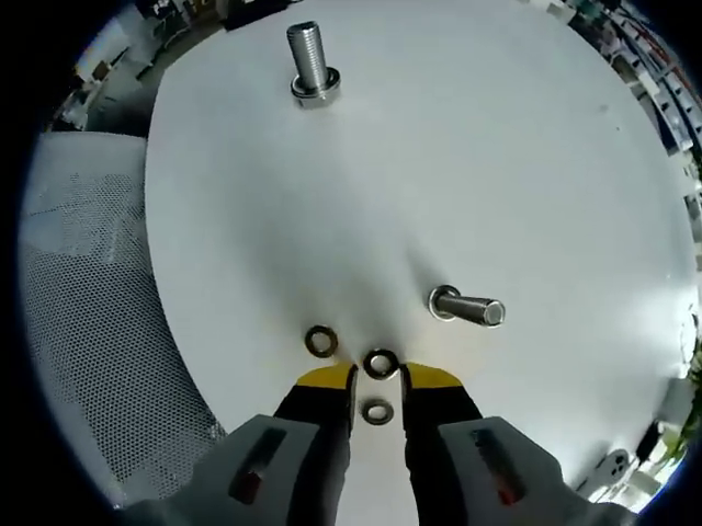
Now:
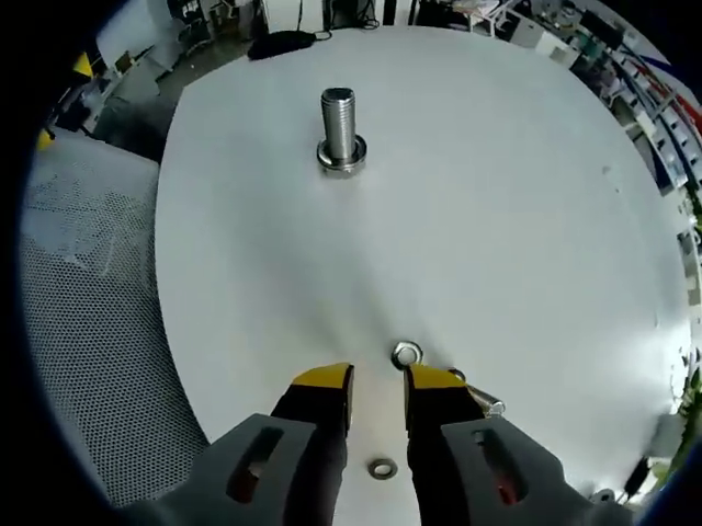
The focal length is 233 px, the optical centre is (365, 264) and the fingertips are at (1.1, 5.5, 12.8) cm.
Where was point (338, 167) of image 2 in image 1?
[312, 95]
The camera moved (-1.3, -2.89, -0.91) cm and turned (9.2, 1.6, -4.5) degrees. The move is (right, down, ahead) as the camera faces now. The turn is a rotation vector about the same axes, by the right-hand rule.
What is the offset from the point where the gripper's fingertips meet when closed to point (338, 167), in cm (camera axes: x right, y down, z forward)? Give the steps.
Match in image 1: (312, 95)
Lens distortion: too large to triangulate
Depth by eye ≈ 15.0 cm
Right of the camera ≈ -1.9 cm
Down from the camera ≈ -6.7 cm
From the fingertips = (right, down, depth) - fingertips = (-1.9, -6.7, 15.0) - (1.1, 5.5, 12.8) = (-3.0, -12.2, 2.2) cm
Between the fingers? no
